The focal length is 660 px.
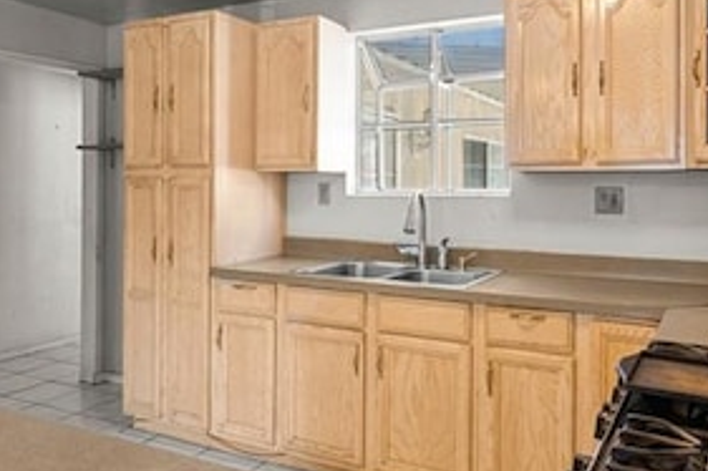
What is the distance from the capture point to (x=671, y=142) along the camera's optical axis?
2505 millimetres

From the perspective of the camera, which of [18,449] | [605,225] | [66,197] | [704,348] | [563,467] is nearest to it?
[18,449]

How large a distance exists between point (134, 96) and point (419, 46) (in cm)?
156

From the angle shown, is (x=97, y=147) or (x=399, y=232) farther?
(x=97, y=147)

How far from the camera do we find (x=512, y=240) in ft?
10.5

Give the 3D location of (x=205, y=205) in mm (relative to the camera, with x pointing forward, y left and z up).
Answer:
(3335, 747, 165)

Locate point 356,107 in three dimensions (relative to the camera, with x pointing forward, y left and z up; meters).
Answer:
(3.63, -0.02, 0.73)

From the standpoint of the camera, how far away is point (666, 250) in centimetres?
285

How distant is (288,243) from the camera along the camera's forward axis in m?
3.81

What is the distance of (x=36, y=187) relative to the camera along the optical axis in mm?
5169

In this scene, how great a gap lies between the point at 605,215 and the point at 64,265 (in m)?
4.35

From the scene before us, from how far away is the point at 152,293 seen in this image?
3540 millimetres

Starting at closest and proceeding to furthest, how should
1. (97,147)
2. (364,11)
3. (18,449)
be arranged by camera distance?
(18,449) < (364,11) < (97,147)

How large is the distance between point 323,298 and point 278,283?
10.2 inches

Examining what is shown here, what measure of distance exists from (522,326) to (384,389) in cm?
67

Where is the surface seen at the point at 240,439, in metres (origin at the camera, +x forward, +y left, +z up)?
(3.25, 0.54, -0.96)

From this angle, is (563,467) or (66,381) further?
(66,381)

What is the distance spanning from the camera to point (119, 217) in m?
4.49

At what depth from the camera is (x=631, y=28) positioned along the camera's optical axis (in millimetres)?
2546

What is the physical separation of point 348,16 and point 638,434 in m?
2.88

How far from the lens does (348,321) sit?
9.51 ft

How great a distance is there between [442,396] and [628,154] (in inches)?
48.0
